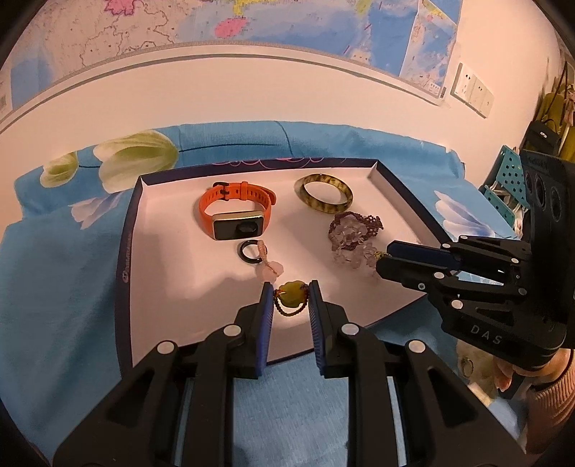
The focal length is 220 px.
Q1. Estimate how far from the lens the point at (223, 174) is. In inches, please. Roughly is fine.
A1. The point at (223, 174) is at a depth of 9 in.

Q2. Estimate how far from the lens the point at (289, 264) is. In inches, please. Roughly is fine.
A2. The point at (289, 264) is at a depth of 7 in.

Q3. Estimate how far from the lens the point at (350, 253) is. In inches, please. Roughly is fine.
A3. The point at (350, 253) is at a depth of 8 in.

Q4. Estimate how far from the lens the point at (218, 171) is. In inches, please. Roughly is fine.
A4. The point at (218, 171) is at a depth of 8 in.

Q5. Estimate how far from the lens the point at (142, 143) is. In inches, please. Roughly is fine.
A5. The point at (142, 143) is at a depth of 9 in.

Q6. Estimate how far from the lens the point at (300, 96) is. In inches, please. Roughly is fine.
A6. The point at (300, 96) is at a depth of 11 in.

